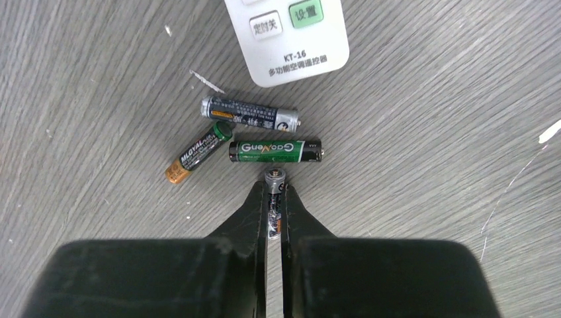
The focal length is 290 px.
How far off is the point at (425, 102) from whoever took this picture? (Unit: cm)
About 11.9 centimetres from the camera.
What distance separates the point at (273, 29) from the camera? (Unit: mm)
Around 94 millimetres.
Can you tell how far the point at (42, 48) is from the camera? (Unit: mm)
The point at (42, 48) sits about 128 millimetres away.
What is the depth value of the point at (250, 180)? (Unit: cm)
15.1 centimetres, roughly.
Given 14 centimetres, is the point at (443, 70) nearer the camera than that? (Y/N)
Y
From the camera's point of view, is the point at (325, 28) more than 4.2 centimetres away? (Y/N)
Y
